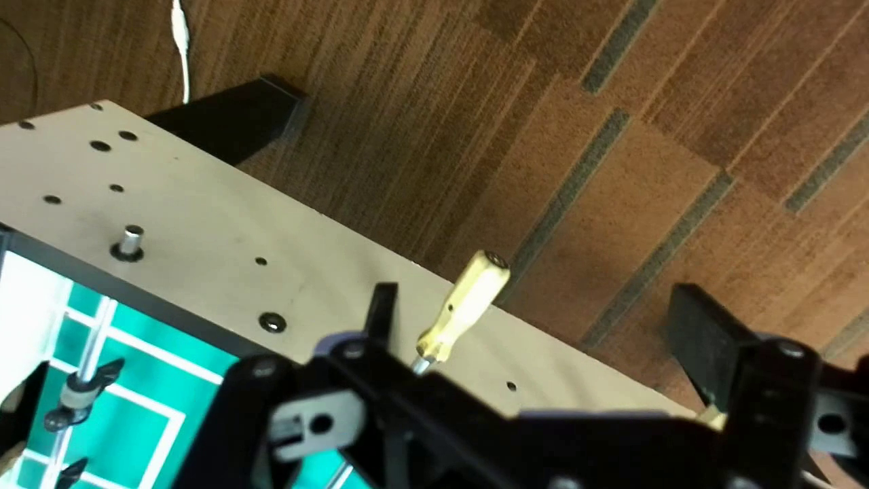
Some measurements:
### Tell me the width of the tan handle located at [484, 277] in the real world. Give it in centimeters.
Something like 3.6 centimeters.

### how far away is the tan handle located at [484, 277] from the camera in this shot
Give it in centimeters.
About 43.7 centimeters from the camera.

